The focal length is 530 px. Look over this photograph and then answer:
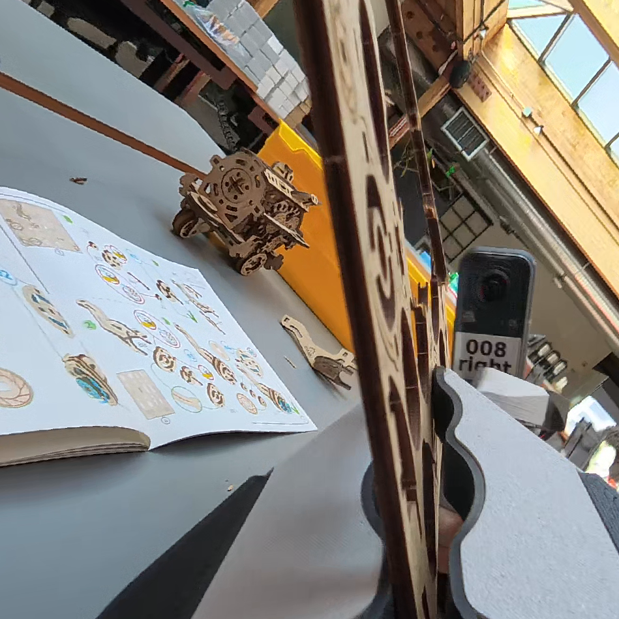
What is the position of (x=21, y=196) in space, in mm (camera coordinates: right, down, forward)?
(-122, -44, 289)

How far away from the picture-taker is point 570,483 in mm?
80

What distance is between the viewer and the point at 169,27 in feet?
8.372

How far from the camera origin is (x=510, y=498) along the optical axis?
0.080 metres

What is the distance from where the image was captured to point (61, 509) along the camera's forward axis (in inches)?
6.61

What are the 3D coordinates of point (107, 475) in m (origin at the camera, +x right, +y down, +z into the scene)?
(-0.066, 0.059, 0.192)

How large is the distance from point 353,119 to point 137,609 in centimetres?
6.9

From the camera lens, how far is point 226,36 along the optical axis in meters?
2.865

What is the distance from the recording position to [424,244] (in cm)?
299.4

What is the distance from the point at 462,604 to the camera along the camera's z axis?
2.37 inches

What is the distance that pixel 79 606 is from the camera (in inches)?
5.69

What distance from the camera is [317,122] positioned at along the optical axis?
5.9cm

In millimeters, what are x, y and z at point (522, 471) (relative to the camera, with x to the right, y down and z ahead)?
(38, 29, 85)
